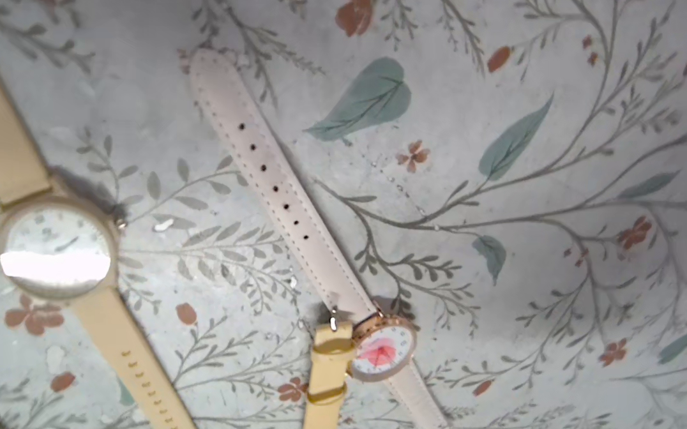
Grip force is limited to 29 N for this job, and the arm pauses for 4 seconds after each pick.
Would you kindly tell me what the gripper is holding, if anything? Nothing that can be seen
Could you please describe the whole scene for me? Wristwatches with tan and pale pink straps are lying on a light surface with a floral pattern. The pattern shows grey-brown branches, teal leaves and small reddish flowers. One watch face at the left has a bright glare across it.
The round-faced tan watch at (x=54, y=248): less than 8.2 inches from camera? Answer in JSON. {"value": true}
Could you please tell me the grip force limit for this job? 29 N
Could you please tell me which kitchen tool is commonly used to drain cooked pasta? A colander
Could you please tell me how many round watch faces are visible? Two
